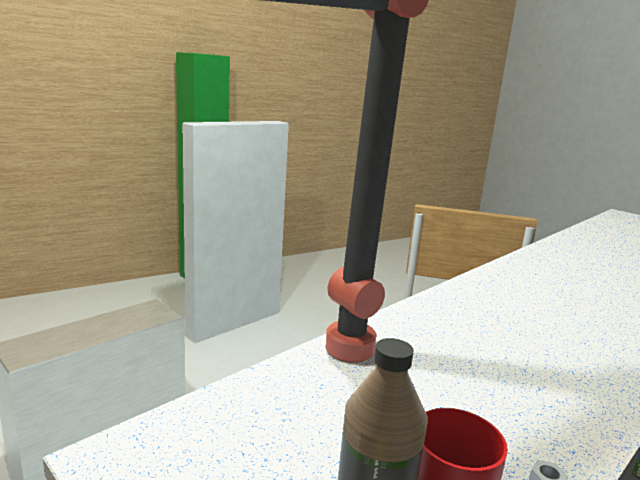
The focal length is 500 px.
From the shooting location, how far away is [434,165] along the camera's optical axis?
4.187 m

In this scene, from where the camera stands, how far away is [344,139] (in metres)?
3.610

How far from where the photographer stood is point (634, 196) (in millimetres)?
3538

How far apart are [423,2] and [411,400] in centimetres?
47.6

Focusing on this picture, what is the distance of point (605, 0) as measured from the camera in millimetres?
3550

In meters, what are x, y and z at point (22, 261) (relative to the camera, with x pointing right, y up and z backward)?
(-1.600, -0.116, -2.705)

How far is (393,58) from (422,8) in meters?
0.068

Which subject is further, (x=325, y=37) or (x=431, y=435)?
(x=325, y=37)

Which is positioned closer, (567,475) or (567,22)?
(567,475)

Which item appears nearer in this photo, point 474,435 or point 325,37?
point 474,435

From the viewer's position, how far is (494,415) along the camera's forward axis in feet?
2.133

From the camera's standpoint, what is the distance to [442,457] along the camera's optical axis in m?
0.549

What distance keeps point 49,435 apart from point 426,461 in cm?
136.7

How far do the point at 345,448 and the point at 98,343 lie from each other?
4.195ft

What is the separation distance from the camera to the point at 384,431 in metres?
0.386

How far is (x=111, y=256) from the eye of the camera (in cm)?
295.7

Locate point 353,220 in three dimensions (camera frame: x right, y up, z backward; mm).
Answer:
(47, 27, -700)
